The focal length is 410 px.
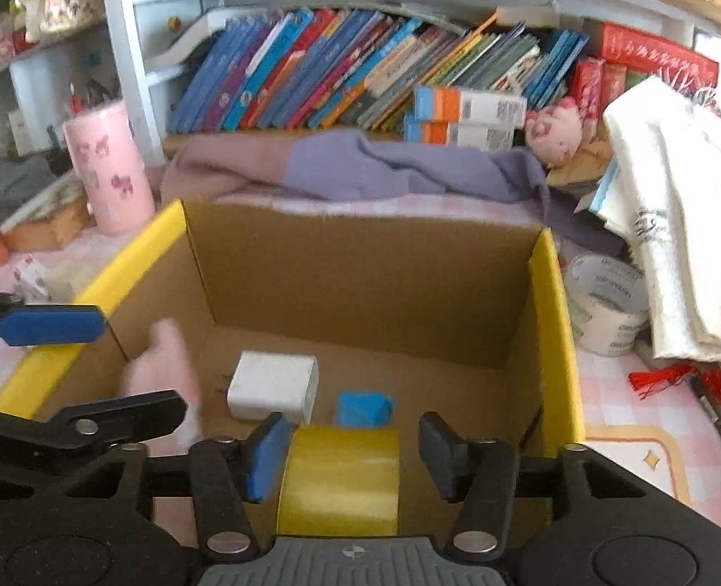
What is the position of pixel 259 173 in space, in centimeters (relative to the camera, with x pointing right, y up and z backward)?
(-12.2, 14.7, -48.6)

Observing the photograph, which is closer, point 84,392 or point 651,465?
point 84,392

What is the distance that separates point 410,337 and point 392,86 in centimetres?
41.2

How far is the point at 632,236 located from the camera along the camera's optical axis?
11.59 inches

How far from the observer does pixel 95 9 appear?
1.575ft

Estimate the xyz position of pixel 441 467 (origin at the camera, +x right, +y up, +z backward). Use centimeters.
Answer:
(2.0, -4.3, -9.6)

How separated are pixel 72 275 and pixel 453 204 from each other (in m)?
0.428

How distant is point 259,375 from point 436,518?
5.40 inches

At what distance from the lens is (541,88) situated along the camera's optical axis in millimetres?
485

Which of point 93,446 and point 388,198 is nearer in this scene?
point 93,446

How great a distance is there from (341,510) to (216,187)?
0.483 meters

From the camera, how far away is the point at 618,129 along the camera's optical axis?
0.317 metres

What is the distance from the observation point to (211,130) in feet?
2.053

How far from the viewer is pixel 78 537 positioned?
47mm

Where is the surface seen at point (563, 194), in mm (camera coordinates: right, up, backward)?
(237, 118, -440)

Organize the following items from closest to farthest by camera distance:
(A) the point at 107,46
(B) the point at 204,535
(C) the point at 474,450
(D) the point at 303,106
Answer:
(B) the point at 204,535, (C) the point at 474,450, (D) the point at 303,106, (A) the point at 107,46

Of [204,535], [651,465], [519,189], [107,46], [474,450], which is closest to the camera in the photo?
[204,535]

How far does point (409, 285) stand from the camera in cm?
25.5

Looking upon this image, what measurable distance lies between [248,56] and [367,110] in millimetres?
200

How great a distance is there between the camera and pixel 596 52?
17.53 inches

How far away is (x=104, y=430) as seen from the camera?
10.2 centimetres

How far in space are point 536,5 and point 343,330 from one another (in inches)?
21.80

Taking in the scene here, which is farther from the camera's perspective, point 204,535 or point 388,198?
point 388,198
